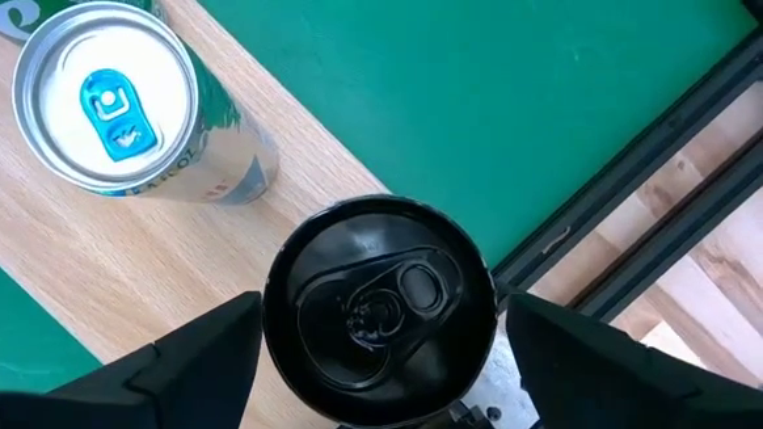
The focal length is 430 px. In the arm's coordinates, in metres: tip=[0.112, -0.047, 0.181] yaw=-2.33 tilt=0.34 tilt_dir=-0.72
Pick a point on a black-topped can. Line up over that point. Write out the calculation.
Black-topped can: at (380, 308)
Going straight down, the gripper lands at: (390, 311)
Offset right in the picture ≈ -0.003 m
Offset up in the picture ≈ 0.001 m
Picture right, in the arm's axes = (cos(yaw), sin(yaw)) = (cos(-2.33), sin(-2.33)) = (-0.688, -0.725)
Picture up, in the arm's axes = (-sin(yaw), cos(yaw)) = (0.725, -0.688)
Move = offset right * picture right + offset up * picture up = -0.003 * (-0.688, -0.725) + 0.001 * (0.725, -0.688) = (0.003, 0.001) m
Target = tip + move = (0.112, -0.047) + (0.003, 0.001) = (0.115, -0.046) m
Distance to move = sqrt(0.003^2 + 0.001^2) = 0.003 m
Already lined up (within 0.02 m)? 0.003 < 0.02, so yes
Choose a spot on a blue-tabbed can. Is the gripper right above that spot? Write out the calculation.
Blue-tabbed can: at (108, 97)
Going straight down, the gripper lands at: (390, 311)
Offset right in the picture ≈ -0.080 m
Offset up in the picture ≈ 0.058 m
Picture right, in the arm's axes = (cos(yaw), sin(yaw)) = (cos(-2.33), sin(-2.33)) = (-0.688, -0.725)
Picture up, in the arm's axes = (-sin(yaw), cos(yaw)) = (0.725, -0.688)
Move = offset right * picture right + offset up * picture up = -0.080 * (-0.688, -0.725) + 0.058 * (0.725, -0.688) = (0.097, 0.018) m
Target = tip + move = (0.112, -0.047) + (0.097, 0.018) = (0.209, -0.029) m
Distance to move = sqrt(0.097^2 + 0.018^2) = 0.099 m
Lined up (within 0.02 m)? 0.099 >= 0.02, so no
